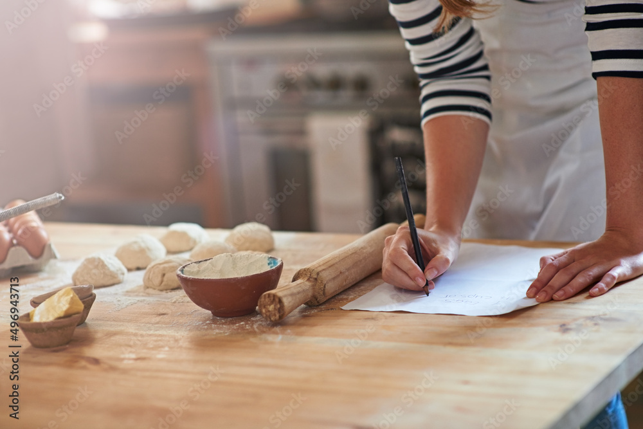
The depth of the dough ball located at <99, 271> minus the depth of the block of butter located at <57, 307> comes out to 0.7 feet.
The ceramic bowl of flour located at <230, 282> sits 3.8 feet from the camera.
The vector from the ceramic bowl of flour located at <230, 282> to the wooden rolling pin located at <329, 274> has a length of 0.4 feet.
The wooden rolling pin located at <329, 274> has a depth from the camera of 4.0 feet.
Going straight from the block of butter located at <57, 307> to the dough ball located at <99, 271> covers 0.7 feet.
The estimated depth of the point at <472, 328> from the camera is 3.7 feet.
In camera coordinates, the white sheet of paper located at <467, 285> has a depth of 4.1 feet.
